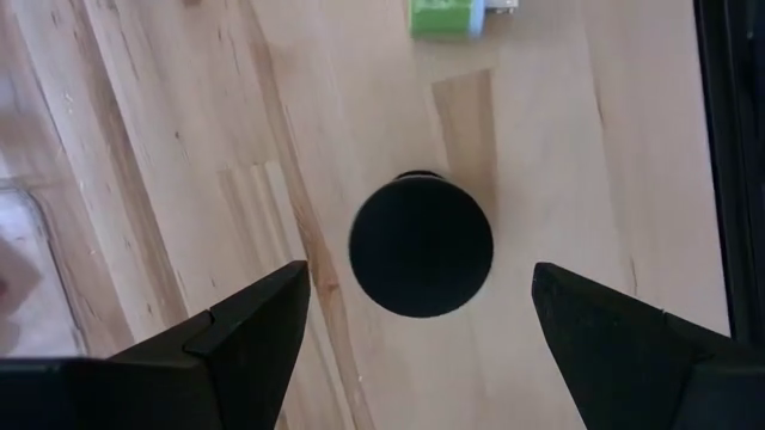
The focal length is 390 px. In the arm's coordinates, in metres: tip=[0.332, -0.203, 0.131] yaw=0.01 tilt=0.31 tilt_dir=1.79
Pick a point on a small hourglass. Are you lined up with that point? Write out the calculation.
Small hourglass: pixel (421, 249)
Going straight down, the gripper lands at: (420, 275)
Offset right in the image ~ 0.000 m
Offset up in the image ~ 0.009 m
Image right, in the arm's axes = (cos(yaw), sin(yaw)) = (cos(0.01), sin(0.01)) = (1.000, 0.010)
Image up, in the arm's axes = (-sin(yaw), cos(yaw)) = (-0.010, 1.000)
Move = offset right * image right + offset up * image up = 0.000 * (1.000, 0.010) + 0.009 * (-0.010, 1.000) = (0.000, 0.009) m
Goal = tip + move = (0.332, -0.203) + (0.000, 0.009) = (0.332, -0.194) m
Length of the move = sqrt(0.000**2 + 0.009**2) = 0.009 m
Lined up (within 0.02 m)? 0.009 < 0.02, so yes
